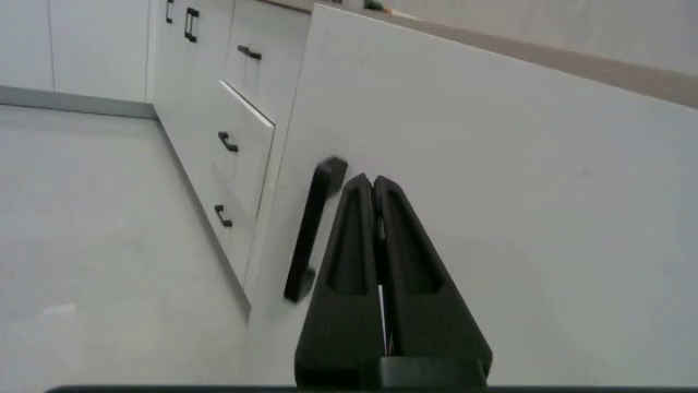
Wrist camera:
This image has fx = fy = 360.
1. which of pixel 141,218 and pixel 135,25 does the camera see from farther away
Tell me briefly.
Pixel 135,25 is the farther one.
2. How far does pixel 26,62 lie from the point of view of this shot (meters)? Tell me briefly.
Roughly 1.51 meters.
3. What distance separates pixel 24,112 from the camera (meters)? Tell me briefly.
Its depth is about 1.68 meters.
